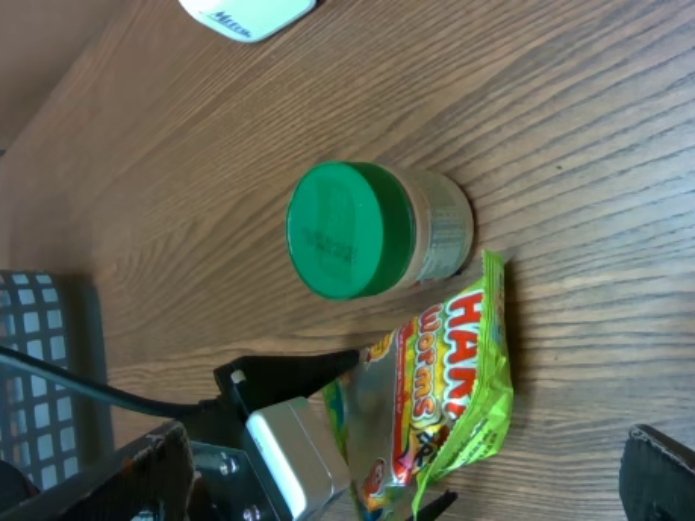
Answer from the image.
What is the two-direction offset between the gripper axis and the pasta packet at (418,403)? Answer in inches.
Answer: 0.3 inches to the right; 3.4 inches down
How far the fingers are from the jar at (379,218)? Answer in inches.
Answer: Roughly 5.2 inches
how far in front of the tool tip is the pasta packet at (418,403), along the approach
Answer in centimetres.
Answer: Roughly 11.9 centimetres
